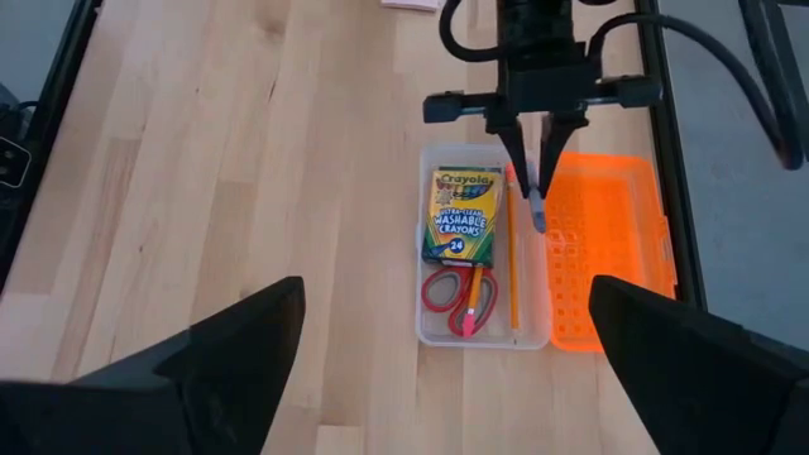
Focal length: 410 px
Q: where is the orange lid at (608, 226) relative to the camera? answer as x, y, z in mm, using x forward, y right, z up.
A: (476, 241, 0)
